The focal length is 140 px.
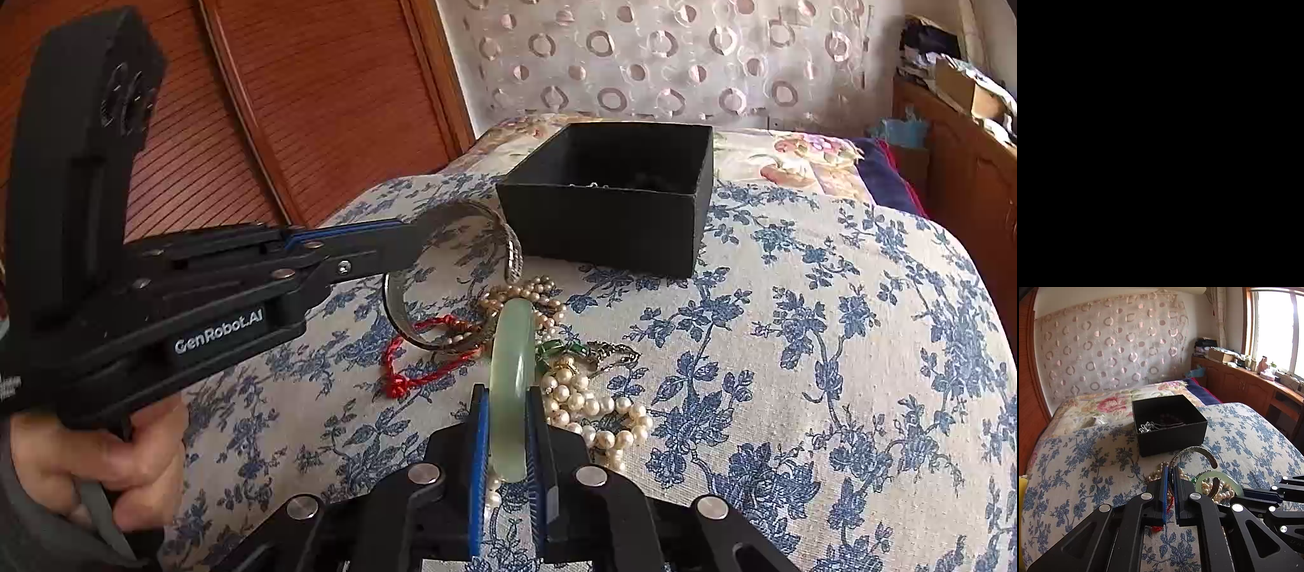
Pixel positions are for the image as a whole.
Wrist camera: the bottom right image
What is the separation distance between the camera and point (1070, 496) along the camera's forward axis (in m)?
0.174

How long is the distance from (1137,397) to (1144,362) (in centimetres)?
102.0

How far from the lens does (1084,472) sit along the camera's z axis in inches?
8.54

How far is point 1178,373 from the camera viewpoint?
2.087 m

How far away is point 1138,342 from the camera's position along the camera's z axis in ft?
5.426

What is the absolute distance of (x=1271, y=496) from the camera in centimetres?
9.3

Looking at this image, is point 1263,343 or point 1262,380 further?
point 1263,343

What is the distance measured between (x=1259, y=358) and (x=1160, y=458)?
6.840 ft

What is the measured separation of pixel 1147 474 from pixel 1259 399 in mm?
1382

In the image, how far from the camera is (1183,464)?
22.9cm

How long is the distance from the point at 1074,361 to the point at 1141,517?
7.025 feet

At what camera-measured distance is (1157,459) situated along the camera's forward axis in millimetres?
240

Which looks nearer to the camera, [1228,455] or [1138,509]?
[1138,509]

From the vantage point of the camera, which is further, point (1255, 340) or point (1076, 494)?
point (1255, 340)

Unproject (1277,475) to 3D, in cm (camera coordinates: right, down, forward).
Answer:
(22.9, 8.9, 18.3)

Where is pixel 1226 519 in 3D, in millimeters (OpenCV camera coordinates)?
(37, 52, 59)

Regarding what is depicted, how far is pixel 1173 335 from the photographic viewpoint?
1703 mm
